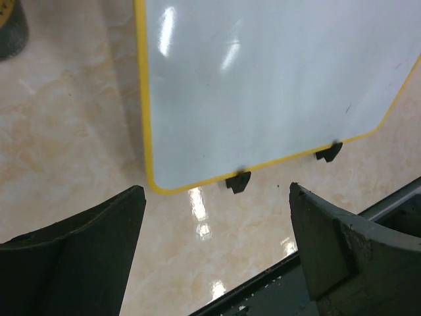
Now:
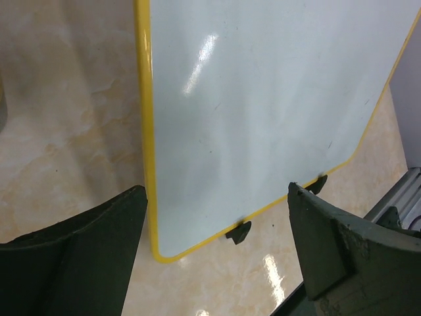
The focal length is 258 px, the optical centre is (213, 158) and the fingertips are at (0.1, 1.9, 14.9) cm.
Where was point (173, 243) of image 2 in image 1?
[169, 175]
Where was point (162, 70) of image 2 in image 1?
out of view
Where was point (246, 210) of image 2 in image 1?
[247, 160]
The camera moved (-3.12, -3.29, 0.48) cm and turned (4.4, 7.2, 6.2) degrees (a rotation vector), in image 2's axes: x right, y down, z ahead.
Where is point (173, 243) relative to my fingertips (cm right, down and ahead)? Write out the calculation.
In image 1: (169, 175)
Lens distortion: small
Corrected for the turn = (169, 175) rotated by (-4.4, -7.2, -6.2) degrees = (138, 202)
Shift in y = 202 - 243 = -41 px
Pixels from centre = 202 - 158 = 44 px
Depth = (focal length * move down - pixels from centre * move ahead) / shift = (258 * (-3.29) - 44 * 0.48) / (-41) = (-848.82 - 21.12) / (-41) = -869.94 / (-41) = 21.2 cm
Right of the camera = (x - centre x) * depth / focal length = (173 - 213) * 21.2 / 258 = -3.3 cm
Down from the camera = (y - centre y) * depth / focal length = (243 - 158) * 21.2 / 258 = 7.0 cm
Offset = (right, down, depth) - fingertips = (-3.3, 7.0, 21.2) - (0.1, 1.9, 14.9) = (-3.4, 5.1, 6.3) cm
Between the fingers? no
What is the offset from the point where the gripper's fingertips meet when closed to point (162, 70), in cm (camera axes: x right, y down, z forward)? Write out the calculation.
In image 1: out of view, so can't triangulate
Depth by eye ~ 13.4 cm
Right of the camera = (x - centre x) * depth / focal length = (162 - 213) * 13.4 / 258 = -2.6 cm
Down from the camera = (y - centre y) * depth / focal length = (70 - 158) * 13.4 / 258 = -4.6 cm
Offset = (right, down, depth) - fingertips = (-2.6, -4.6, 13.4) - (0.1, 1.9, 14.9) = (-2.7, -6.5, -1.5) cm
Between the fingers? no
